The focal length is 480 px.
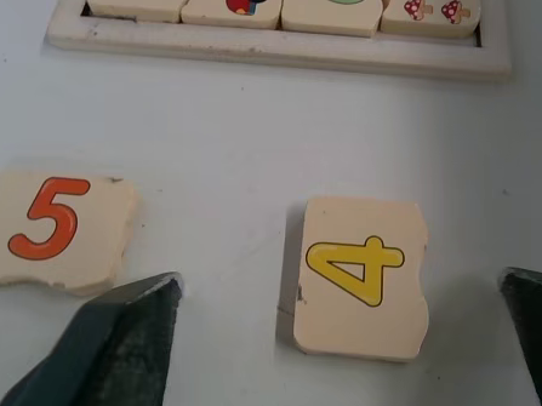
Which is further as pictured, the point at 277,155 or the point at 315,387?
the point at 277,155

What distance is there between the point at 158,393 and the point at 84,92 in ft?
0.27

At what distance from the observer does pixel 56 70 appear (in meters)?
0.13

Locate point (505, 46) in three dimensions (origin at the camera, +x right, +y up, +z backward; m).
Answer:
(0.065, 0.044, -0.132)

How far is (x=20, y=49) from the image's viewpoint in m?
0.14

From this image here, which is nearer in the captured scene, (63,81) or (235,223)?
(235,223)

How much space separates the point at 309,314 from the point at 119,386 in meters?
0.04

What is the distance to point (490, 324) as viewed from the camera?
0.319 feet

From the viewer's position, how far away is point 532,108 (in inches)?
4.86

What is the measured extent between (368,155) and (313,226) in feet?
0.08

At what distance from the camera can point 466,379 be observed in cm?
9.2

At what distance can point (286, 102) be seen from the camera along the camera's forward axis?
0.416 ft

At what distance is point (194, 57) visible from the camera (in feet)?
0.44

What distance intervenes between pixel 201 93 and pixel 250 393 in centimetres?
7.7

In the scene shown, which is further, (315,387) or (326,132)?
(326,132)

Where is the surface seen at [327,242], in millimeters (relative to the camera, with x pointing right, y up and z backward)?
(13, -9, -104)

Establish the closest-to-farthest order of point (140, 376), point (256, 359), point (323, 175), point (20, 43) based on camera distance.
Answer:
point (140, 376) → point (256, 359) → point (323, 175) → point (20, 43)

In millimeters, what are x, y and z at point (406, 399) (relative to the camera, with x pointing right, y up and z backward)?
(27, -39, -91)

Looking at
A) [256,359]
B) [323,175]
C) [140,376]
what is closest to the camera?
[140,376]

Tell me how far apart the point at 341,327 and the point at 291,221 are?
0.03m

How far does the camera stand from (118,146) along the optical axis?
0.12 meters

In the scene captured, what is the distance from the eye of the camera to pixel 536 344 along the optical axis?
8.1cm
